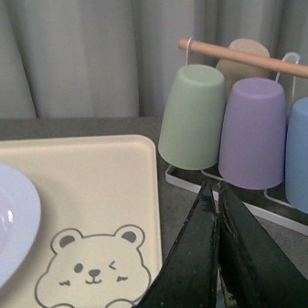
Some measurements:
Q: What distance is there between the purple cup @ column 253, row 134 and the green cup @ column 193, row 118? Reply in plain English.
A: Looks like 6.7 cm.
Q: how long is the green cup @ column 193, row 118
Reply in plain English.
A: It's 12.3 cm long.
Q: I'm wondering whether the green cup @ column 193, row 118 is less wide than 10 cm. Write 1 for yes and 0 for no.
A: 1
